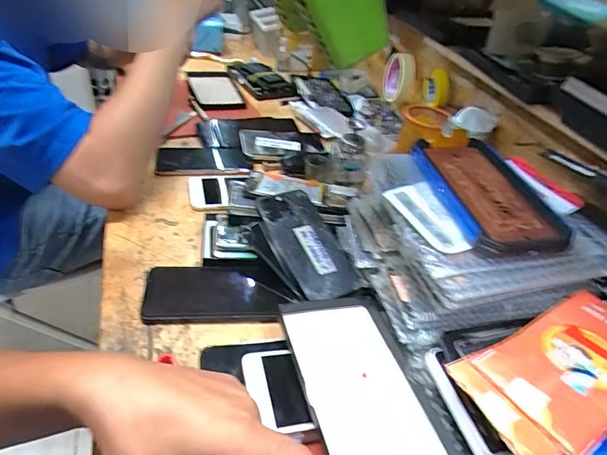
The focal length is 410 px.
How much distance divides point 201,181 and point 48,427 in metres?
0.415

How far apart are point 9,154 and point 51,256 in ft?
0.901

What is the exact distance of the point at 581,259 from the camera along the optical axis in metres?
0.375

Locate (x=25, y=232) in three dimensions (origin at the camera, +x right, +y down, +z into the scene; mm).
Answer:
(-439, 7, 648)

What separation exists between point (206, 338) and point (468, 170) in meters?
0.320

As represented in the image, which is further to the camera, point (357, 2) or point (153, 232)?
point (153, 232)

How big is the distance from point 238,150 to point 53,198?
30.4 cm

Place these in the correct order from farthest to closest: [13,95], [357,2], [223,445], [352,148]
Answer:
[352,148] > [13,95] > [357,2] > [223,445]

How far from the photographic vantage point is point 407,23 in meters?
0.702

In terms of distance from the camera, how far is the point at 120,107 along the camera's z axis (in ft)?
2.868

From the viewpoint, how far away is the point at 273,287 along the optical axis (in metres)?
0.487

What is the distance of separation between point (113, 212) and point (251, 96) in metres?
0.439

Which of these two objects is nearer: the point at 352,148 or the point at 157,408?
the point at 157,408

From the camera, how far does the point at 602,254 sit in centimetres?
38.6

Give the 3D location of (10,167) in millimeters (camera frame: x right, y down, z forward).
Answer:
(-356, -74, 499)

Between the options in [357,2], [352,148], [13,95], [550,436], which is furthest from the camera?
[352,148]

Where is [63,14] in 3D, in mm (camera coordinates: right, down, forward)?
(-452, -402, 772)

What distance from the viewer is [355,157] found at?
59.7 centimetres

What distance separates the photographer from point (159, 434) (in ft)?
0.753

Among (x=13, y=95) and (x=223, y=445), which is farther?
(x=13, y=95)

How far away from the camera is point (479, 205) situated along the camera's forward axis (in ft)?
1.267

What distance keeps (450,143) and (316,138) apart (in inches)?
13.16

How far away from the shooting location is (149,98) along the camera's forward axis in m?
0.831
